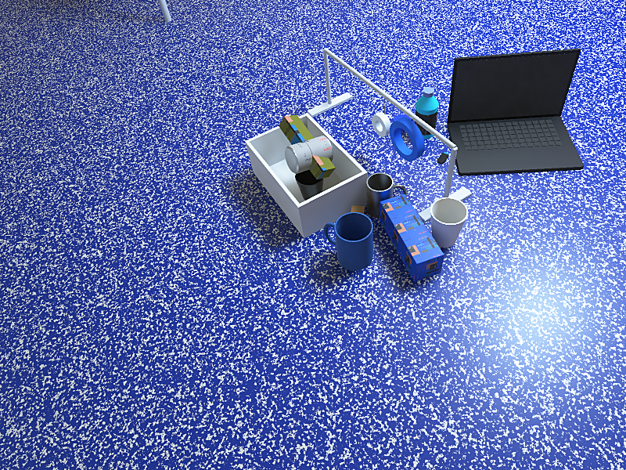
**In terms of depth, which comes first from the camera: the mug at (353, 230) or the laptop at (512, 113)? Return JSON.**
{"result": "mug"}

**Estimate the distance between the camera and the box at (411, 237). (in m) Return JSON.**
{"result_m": 1.09}

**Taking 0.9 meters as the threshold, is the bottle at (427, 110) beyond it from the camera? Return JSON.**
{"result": true}

